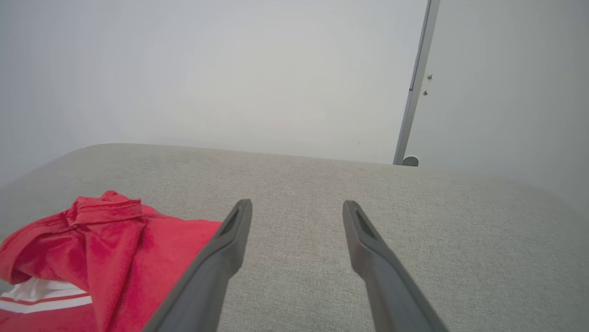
**Question:** I'm wondering how far the garment located at (112, 251) is from the spot at (219, 274). In centimetres, please.
**Answer:** 21.6 centimetres

**Question:** I'm wondering how far the spot at (386, 181) is from the spot at (279, 60). In centimetres, please.
**Answer:** 41.3 centimetres

**Question:** I'm wondering how far the spot at (503, 284) is from the spot at (549, 280). In centimetres, please.
**Answer:** 5.4 centimetres

